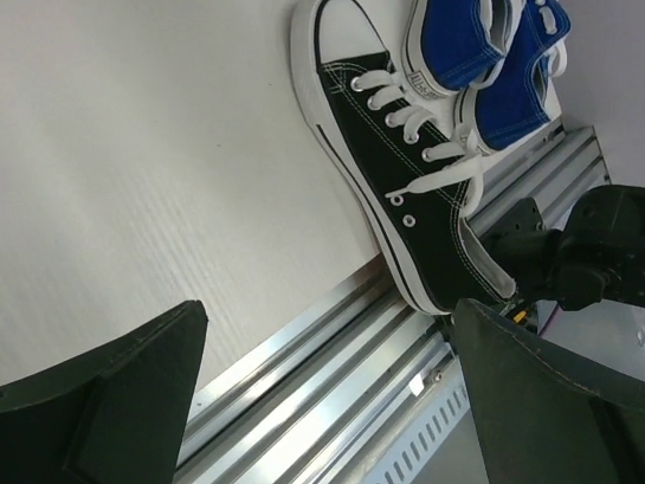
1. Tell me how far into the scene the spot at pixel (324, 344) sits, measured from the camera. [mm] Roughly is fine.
331
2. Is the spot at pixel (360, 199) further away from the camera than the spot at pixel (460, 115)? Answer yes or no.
No
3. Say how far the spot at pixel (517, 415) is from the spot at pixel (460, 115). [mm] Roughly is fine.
379
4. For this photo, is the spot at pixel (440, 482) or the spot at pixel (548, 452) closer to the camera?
spot at pixel (548, 452)
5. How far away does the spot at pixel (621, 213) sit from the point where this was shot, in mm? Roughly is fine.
344
